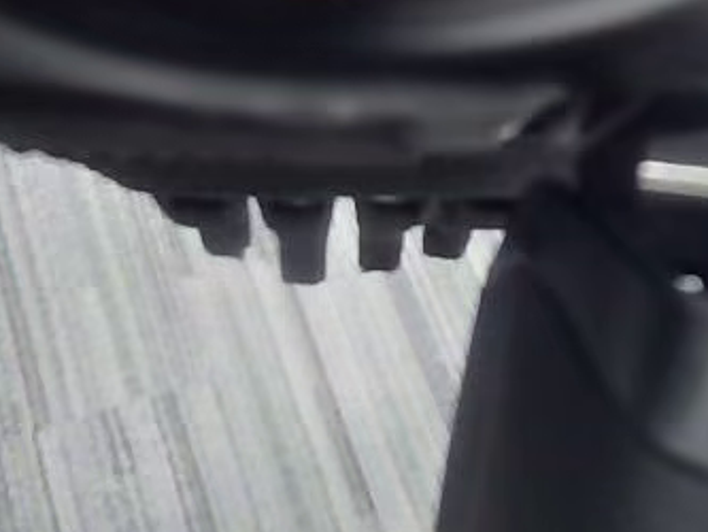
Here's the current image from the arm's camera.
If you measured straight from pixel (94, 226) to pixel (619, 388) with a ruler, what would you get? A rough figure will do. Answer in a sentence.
Pixel (94, 226) and pixel (619, 388) are 513mm apart.
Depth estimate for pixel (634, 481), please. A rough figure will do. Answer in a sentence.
Along the camera's viewing axis, pixel (634, 481) is 46mm out.
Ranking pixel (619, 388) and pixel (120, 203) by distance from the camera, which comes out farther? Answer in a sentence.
Comparing pixel (120, 203) and pixel (619, 388), the more distant object is pixel (120, 203).
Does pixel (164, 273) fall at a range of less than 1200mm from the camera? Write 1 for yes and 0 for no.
1
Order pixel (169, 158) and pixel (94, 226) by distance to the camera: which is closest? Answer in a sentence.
The nearer to the camera, of pixel (169, 158) and pixel (94, 226), is pixel (169, 158).
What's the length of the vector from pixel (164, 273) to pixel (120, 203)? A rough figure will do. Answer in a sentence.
The segment joining pixel (164, 273) and pixel (120, 203) has a length of 69mm.
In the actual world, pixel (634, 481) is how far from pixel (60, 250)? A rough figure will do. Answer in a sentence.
The segment joining pixel (634, 481) and pixel (60, 250) has a length of 507mm.
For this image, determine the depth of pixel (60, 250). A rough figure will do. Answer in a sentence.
The distance from the camera to pixel (60, 250) comes out to 488mm.
